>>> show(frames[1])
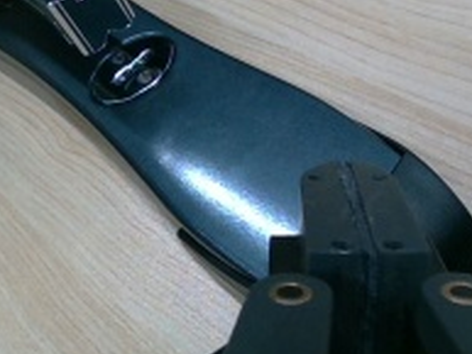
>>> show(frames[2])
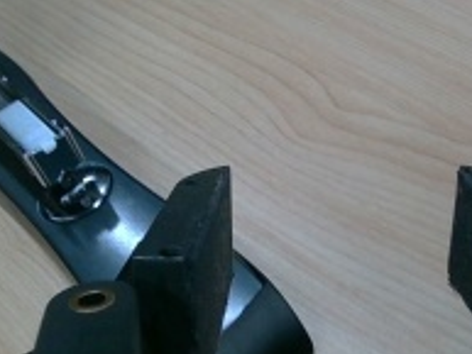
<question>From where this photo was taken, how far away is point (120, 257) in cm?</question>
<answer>From the viewpoint of this photo, point (120, 257) is 19.9 centimetres away.</answer>
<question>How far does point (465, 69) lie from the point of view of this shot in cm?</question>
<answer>The distance from the camera to point (465, 69) is 25.2 centimetres.</answer>
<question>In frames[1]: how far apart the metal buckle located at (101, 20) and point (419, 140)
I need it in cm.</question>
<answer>The metal buckle located at (101, 20) and point (419, 140) sit about 10.0 centimetres from each other.</answer>
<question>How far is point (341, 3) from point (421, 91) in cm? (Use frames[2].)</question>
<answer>Measured point to point, point (341, 3) and point (421, 91) are 8.1 centimetres apart.</answer>
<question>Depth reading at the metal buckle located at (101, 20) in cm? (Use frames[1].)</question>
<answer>The distance between the lens and the metal buckle located at (101, 20) is 16.5 centimetres.</answer>
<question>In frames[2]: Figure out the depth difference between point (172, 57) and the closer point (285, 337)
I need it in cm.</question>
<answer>Point (172, 57) is farther from the camera than point (285, 337) by 11.2 centimetres.</answer>
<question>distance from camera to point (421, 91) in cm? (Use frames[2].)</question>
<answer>The camera sees point (421, 91) at a depth of 24.7 centimetres.</answer>
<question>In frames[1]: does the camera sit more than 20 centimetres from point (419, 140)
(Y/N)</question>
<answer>N</answer>
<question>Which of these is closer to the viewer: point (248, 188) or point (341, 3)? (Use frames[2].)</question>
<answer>Between point (248, 188) and point (341, 3), the one more in the foreground is point (248, 188).</answer>
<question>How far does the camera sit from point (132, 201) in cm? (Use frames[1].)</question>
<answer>The depth at point (132, 201) is 15.6 centimetres.</answer>
